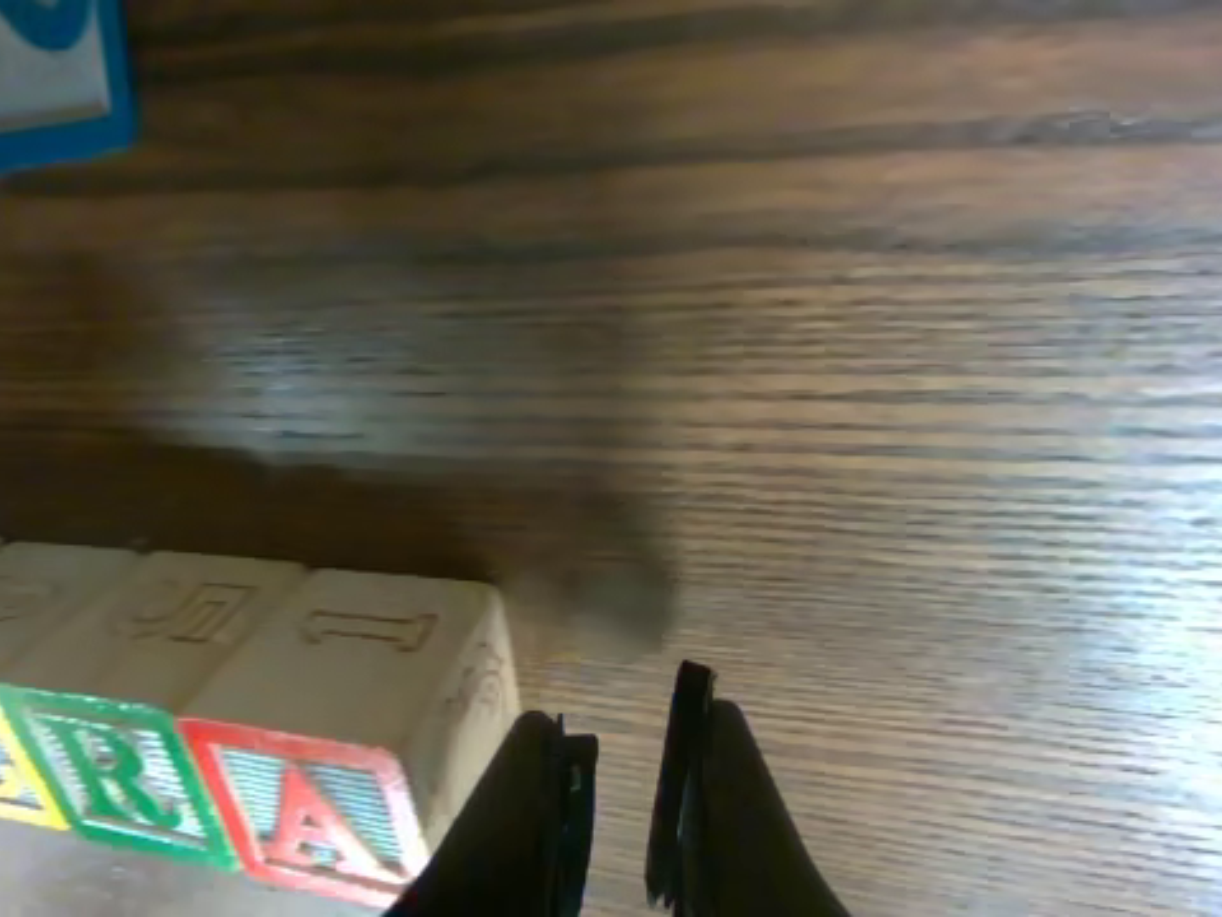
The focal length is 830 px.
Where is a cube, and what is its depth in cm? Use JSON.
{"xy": [352, 717], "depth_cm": 9.4}
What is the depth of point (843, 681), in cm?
10.5
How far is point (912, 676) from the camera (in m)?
0.101
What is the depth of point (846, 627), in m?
0.101
